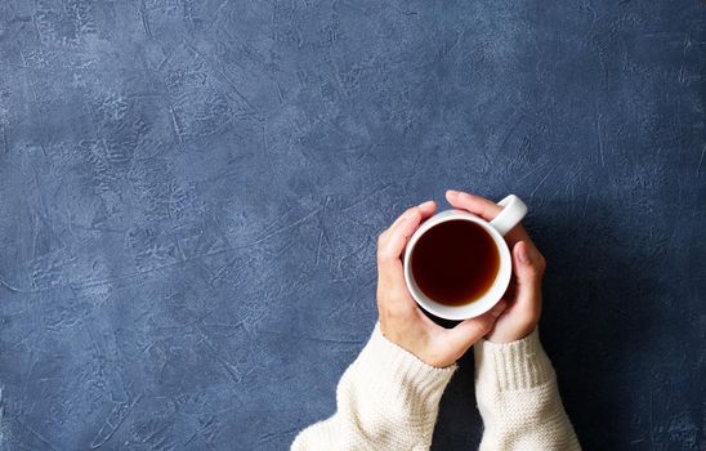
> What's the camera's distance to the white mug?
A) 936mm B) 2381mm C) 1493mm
A) 936mm
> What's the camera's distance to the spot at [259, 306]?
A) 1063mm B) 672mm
A) 1063mm
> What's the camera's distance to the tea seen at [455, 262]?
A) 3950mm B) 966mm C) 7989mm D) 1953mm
B) 966mm
